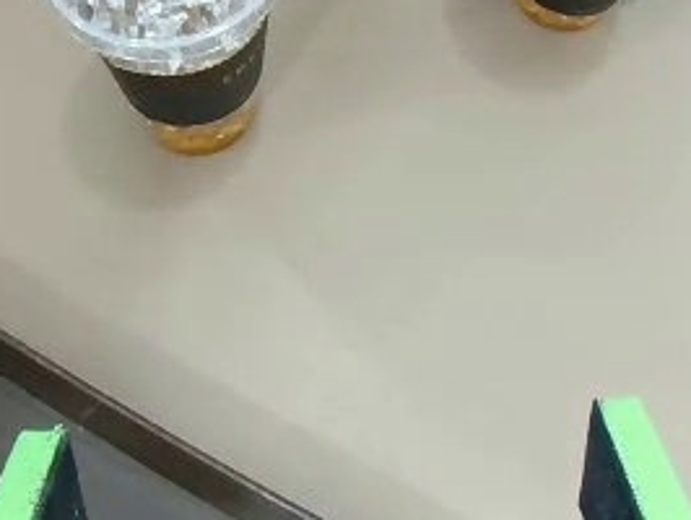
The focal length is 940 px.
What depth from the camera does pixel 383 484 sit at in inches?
16.71

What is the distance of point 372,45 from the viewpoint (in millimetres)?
474

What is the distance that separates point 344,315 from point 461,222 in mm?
73

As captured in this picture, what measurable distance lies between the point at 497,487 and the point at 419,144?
16.9cm

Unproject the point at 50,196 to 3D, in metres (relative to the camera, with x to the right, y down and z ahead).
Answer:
(-0.145, -0.030, 0.447)

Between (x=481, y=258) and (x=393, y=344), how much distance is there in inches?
2.33

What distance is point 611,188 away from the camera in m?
0.462

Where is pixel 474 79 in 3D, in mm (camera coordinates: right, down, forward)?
(67, -90, 473)

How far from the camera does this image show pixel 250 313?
439 mm

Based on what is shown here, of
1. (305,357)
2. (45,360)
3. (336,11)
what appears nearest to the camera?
(45,360)

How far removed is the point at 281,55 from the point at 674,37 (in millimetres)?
214

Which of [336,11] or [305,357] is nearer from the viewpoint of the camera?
[305,357]

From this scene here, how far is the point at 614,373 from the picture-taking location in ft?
1.449

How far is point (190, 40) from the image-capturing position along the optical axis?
312mm

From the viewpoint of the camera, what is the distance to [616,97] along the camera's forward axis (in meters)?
0.474

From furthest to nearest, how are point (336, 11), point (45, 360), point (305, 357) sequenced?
point (336, 11) → point (305, 357) → point (45, 360)

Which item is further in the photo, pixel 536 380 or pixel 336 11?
pixel 336 11

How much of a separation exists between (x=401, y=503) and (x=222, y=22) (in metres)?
0.232

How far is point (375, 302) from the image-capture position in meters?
0.444

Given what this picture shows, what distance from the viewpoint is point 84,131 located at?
17.94 inches

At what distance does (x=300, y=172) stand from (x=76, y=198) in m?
0.111

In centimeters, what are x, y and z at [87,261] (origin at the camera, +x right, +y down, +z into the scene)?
(-12.4, 0.2, 44.1)
